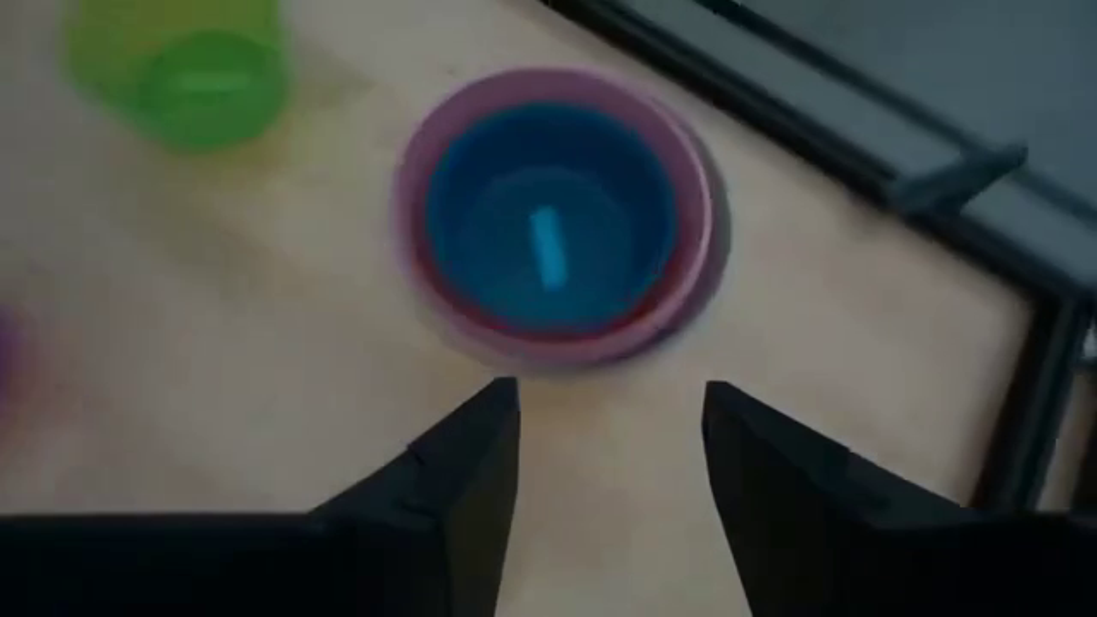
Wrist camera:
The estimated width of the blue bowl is twelve centimetres.
